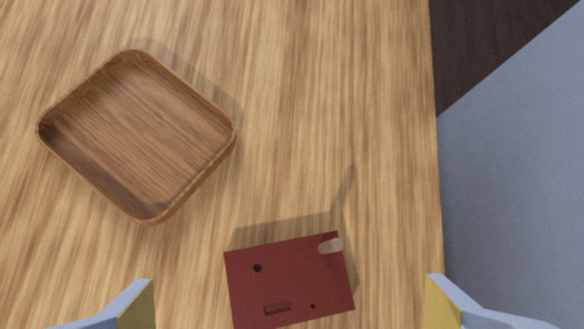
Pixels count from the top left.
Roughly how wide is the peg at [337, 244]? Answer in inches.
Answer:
~0.4 inches
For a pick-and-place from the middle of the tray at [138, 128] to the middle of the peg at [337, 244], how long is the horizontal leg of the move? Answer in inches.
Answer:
~9.2 inches
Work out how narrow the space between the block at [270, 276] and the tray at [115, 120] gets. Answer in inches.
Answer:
~2.7 inches
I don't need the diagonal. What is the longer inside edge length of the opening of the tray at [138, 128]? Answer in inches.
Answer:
~6.5 inches
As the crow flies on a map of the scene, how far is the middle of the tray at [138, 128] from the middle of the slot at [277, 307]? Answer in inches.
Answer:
~9.2 inches
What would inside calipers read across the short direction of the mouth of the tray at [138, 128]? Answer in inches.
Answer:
~5.7 inches
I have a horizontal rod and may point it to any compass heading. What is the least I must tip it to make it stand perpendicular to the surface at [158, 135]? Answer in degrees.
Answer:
~90°
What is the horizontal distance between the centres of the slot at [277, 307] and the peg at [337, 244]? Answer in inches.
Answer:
~2.8 inches
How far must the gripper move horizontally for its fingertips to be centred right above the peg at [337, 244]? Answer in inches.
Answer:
~2.6 inches
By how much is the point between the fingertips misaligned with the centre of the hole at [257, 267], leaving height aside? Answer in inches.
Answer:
~0.6 inches
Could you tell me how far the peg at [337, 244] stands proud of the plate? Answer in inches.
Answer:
~2.3 inches
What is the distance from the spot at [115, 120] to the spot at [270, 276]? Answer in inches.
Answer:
~9.7 inches
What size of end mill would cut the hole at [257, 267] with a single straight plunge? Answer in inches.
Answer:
~0.3 inches
